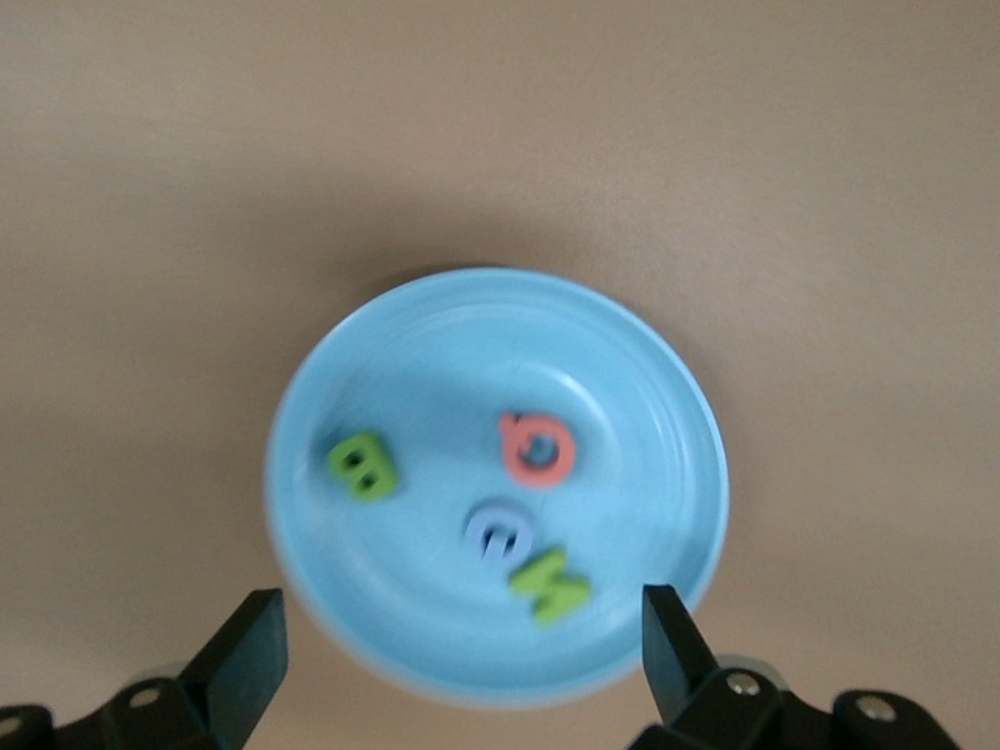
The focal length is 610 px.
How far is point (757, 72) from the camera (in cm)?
24.2
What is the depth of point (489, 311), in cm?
25.9
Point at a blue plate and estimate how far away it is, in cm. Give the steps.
Pixel: (391, 360)
Endpoints: (342, 645), (650, 328)
Size in the image = √((650 − 342)² + (645 − 328)²) = 442 px
Actual size ≈ 20.0 cm
Distance from the camera = focal length × actual size ÷ size in the image = 610 × 20.0 ÷ 442 = 27.6 cm
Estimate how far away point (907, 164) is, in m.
0.24
